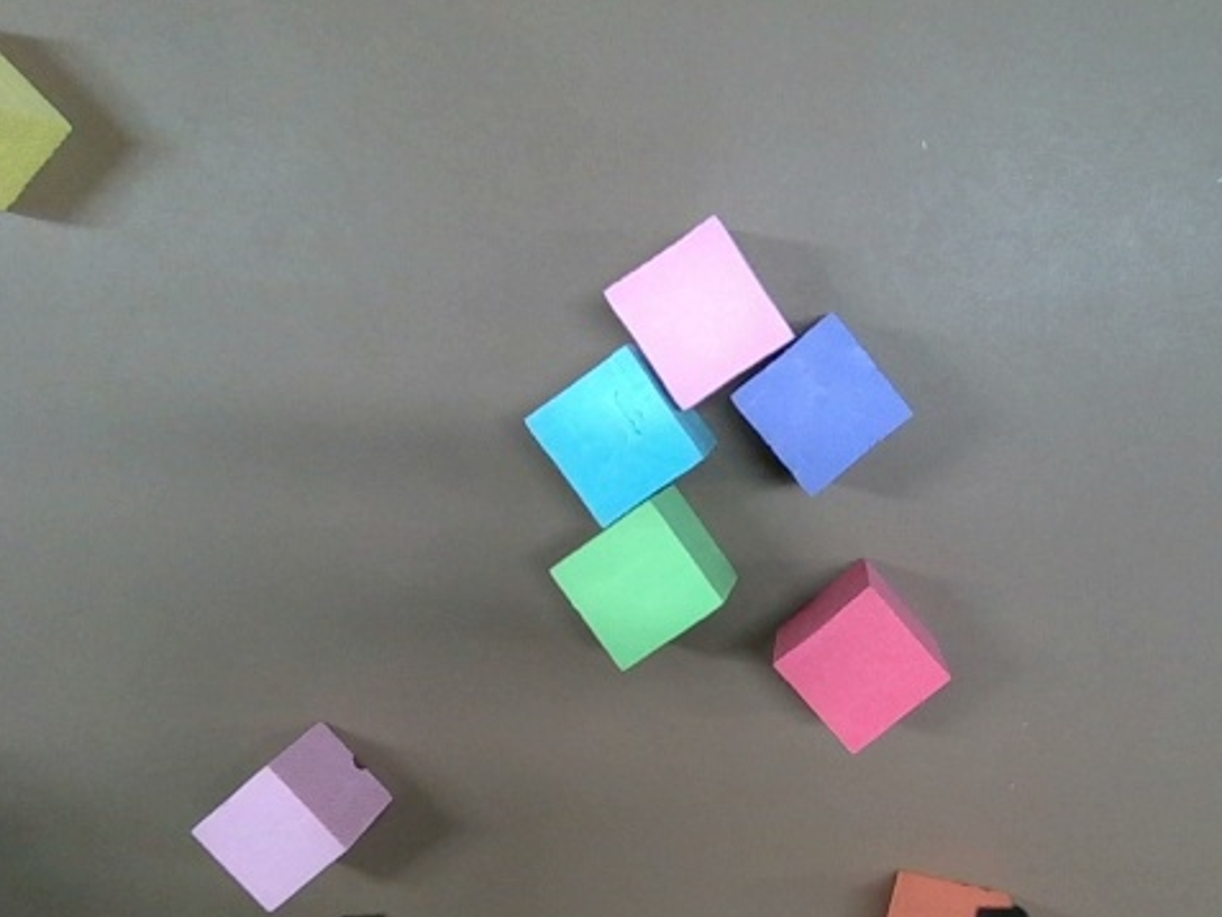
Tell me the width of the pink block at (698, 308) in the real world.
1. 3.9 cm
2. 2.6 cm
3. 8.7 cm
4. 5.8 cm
4. 5.8 cm
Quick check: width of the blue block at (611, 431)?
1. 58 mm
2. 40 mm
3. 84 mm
1. 58 mm
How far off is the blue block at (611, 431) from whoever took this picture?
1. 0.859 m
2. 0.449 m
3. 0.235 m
2. 0.449 m
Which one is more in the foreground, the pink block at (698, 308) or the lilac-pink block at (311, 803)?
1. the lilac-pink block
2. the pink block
2. the pink block
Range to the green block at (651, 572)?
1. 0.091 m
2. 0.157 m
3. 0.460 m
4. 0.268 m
3. 0.460 m
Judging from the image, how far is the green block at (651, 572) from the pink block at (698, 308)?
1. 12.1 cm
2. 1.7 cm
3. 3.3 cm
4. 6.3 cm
1. 12.1 cm
